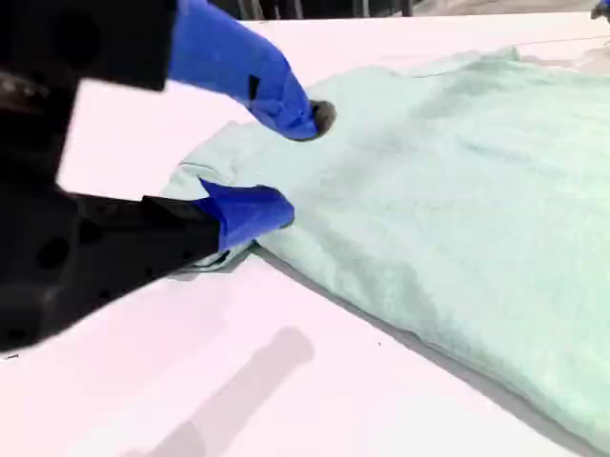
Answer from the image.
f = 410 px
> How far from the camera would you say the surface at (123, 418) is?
0.13 m
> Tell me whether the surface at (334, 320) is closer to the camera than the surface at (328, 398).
no
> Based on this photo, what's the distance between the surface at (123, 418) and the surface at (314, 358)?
0.06 m
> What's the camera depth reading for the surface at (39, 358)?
0.15 m
